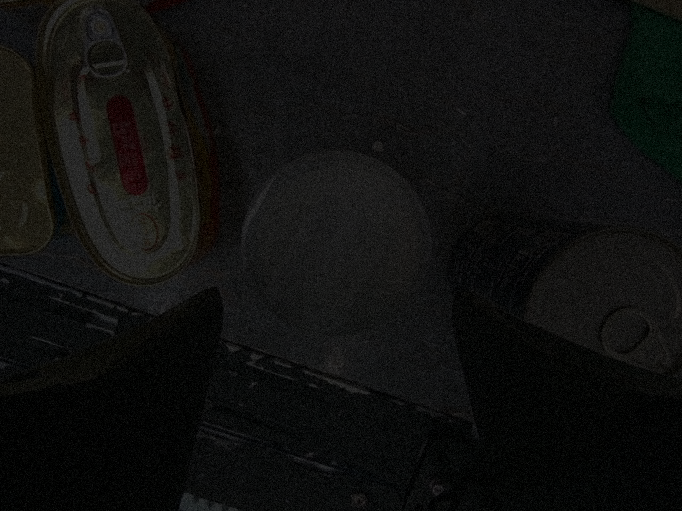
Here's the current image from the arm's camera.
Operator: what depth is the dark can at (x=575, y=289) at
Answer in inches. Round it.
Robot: Approx. 7 inches
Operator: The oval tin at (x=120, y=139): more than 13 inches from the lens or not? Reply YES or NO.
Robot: NO
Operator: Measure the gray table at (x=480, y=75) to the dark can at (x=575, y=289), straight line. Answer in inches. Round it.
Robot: Approx. 6 inches
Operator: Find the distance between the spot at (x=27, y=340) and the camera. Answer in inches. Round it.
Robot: Approx. 10 inches
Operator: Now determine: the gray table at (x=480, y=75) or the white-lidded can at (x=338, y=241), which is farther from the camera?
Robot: The gray table
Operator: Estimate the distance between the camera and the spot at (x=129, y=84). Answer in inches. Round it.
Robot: Approx. 8 inches
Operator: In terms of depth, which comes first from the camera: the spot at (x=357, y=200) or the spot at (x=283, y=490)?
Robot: The spot at (x=357, y=200)
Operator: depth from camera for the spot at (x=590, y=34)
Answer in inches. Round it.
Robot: Approx. 10 inches
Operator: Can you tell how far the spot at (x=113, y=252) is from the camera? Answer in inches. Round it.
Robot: Approx. 9 inches
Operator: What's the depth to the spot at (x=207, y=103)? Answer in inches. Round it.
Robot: Approx. 10 inches
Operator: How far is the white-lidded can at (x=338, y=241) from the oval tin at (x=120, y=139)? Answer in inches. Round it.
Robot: Approx. 6 inches
